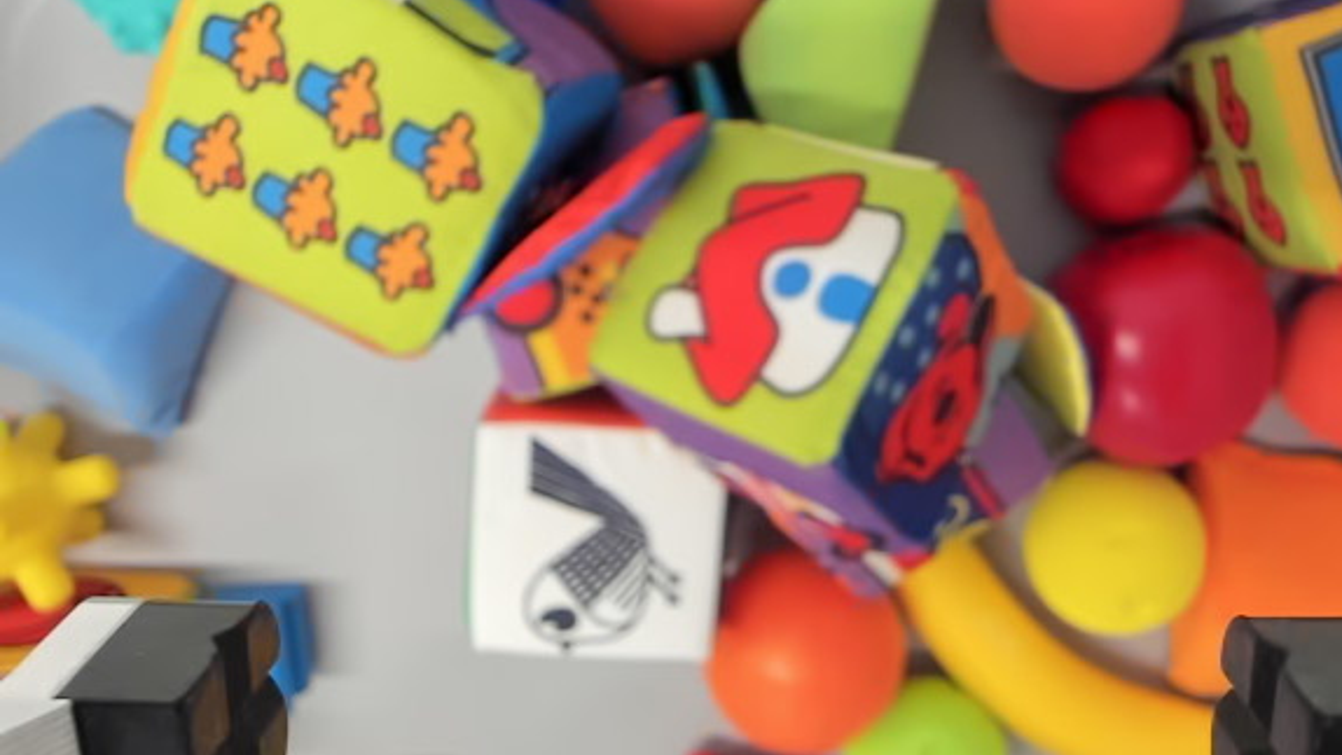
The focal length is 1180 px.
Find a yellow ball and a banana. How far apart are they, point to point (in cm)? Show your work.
Yellow ball: pixel (1116, 548), depth ≈ 39.5 cm
Banana: pixel (1041, 676), depth ≈ 42.5 cm
Gap across the image ≈ 5.5 cm
Depth gap = 42.5 - 39.5 = 3.0 cm
Total distance = √(gap across the image² + depth gap²) = √(5.5² + 3.0²) = 6.3 cm
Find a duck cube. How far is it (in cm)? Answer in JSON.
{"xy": [328, 139], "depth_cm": 26.2}
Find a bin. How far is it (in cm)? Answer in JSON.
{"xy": [141, 466], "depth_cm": 44.3}
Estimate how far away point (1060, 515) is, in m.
0.40
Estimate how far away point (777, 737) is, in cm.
39.8
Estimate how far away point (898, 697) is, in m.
0.42
